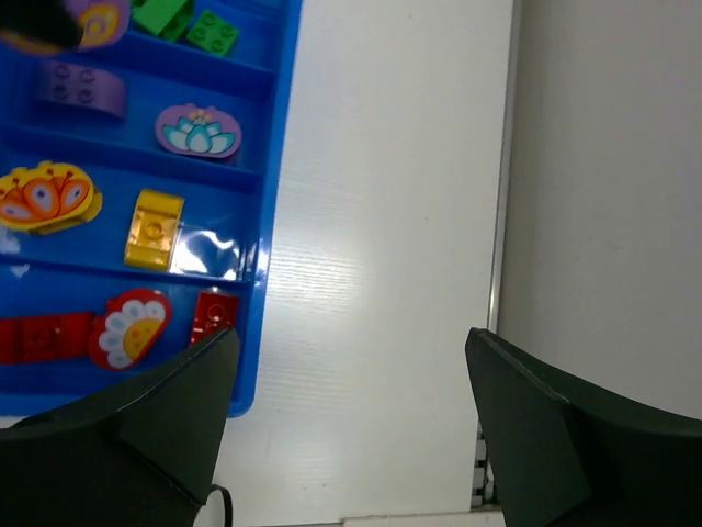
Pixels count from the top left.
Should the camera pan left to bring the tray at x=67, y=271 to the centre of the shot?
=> Yes.
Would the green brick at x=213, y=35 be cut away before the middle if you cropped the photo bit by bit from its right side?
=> No.
